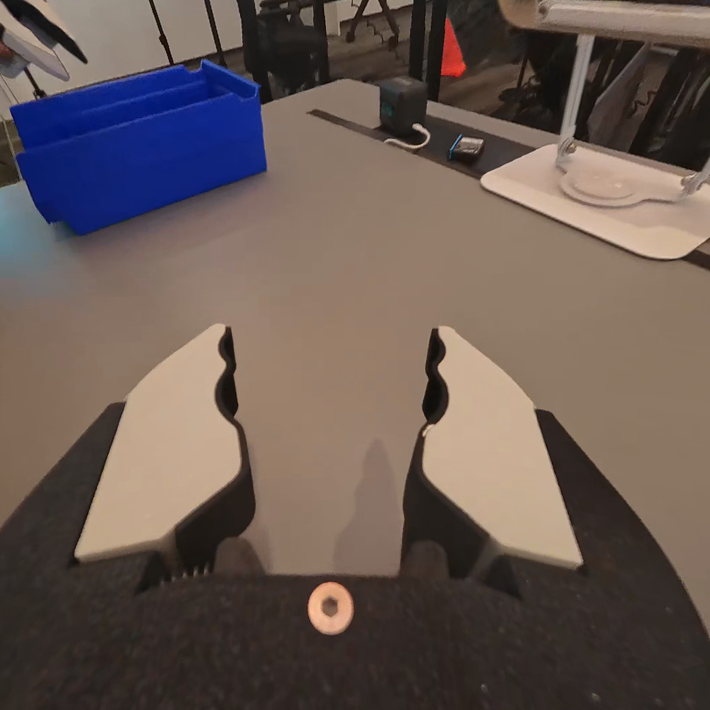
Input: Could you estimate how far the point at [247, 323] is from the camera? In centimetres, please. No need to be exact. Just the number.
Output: 32
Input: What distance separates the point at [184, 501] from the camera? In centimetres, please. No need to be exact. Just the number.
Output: 6
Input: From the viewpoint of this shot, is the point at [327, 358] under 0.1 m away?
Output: no
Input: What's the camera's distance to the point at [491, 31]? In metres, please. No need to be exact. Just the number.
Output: 2.35
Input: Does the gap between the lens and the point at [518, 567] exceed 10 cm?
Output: no
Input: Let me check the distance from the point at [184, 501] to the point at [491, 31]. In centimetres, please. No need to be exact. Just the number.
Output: 318
